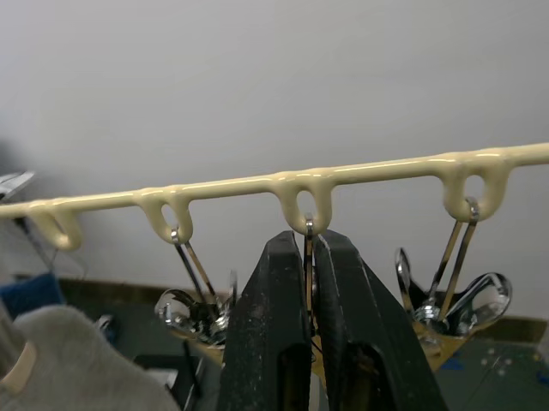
(1) What depth would a depth sensor at the camera report for the point at (x=322, y=217)?
Solution: 101 mm
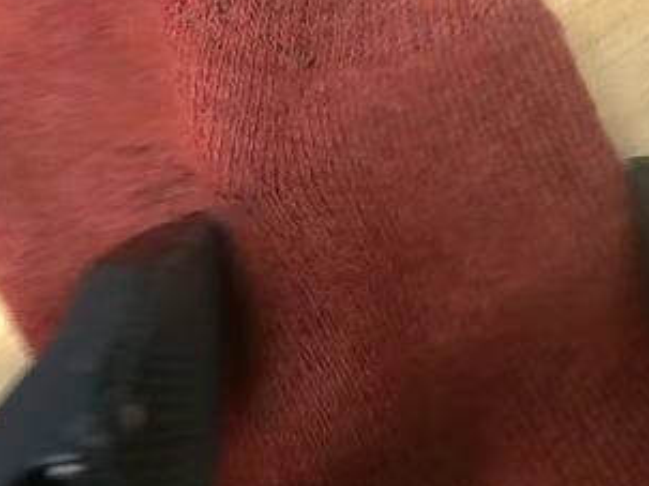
(2) What depth would a depth sensor at the camera report for the rust-red knitted ankle sock at (x=367, y=302)?
Solution: 94 mm
